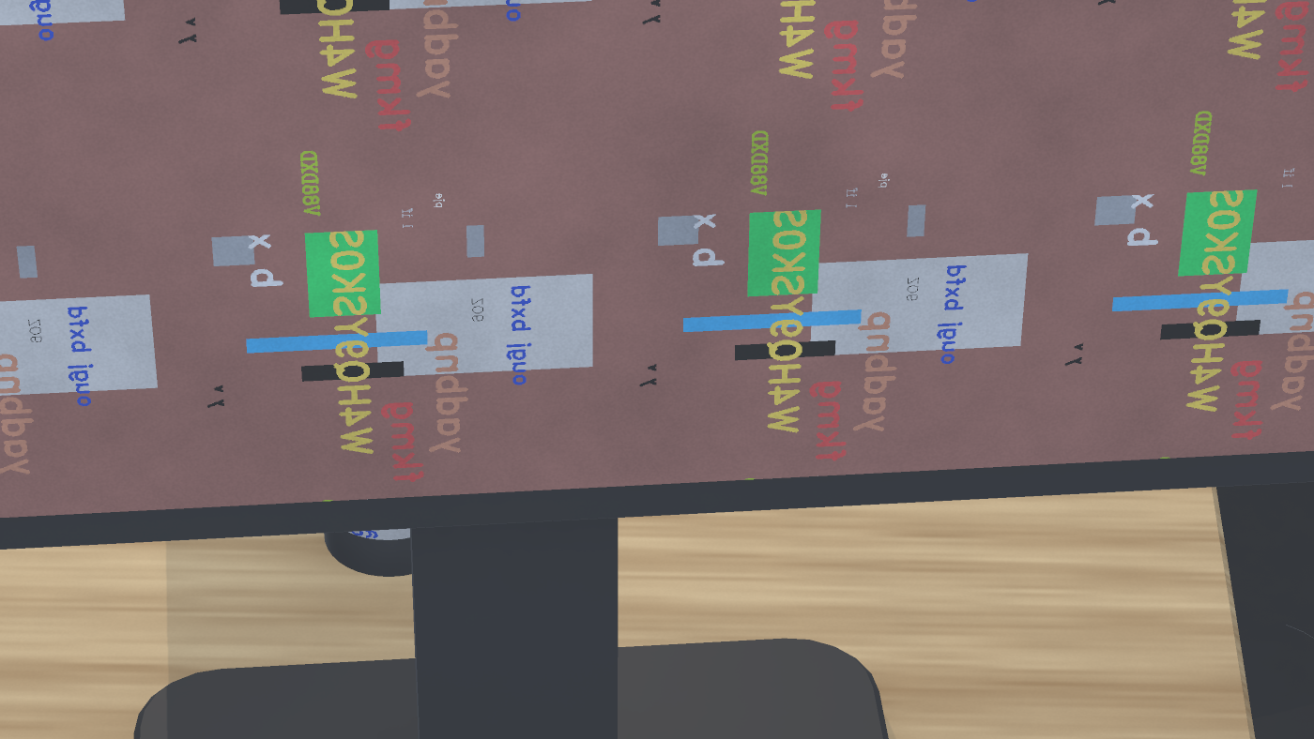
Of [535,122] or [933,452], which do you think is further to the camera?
[933,452]

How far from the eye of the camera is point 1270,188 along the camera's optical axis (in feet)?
3.24

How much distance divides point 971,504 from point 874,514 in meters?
0.03

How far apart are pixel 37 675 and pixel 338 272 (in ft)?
0.85

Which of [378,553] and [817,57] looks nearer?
[817,57]

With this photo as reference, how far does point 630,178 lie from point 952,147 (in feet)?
0.26

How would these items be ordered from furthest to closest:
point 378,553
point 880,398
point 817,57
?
point 378,553 → point 880,398 → point 817,57

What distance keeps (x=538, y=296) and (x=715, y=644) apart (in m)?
0.22

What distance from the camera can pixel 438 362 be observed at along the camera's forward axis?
3.275ft

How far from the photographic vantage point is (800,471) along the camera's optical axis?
1031 mm

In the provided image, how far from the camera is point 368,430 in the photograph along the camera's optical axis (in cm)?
101.0

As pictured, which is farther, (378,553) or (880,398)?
(378,553)

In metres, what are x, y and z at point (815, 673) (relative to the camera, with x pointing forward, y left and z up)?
(1.173, -0.047, -0.091)

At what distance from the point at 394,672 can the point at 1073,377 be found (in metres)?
0.26

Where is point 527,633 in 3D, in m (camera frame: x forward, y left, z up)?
(1.071, 0.035, -0.072)

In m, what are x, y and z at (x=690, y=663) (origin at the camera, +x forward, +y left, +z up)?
(1.176, -0.010, -0.088)

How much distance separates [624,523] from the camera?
1.24m

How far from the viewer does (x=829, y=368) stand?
101.1 centimetres

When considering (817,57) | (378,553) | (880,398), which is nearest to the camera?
(817,57)

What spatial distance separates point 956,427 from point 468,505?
129 mm

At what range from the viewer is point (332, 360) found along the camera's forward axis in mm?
995

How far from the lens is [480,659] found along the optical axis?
3.527 ft

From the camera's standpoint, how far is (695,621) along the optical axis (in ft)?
3.96
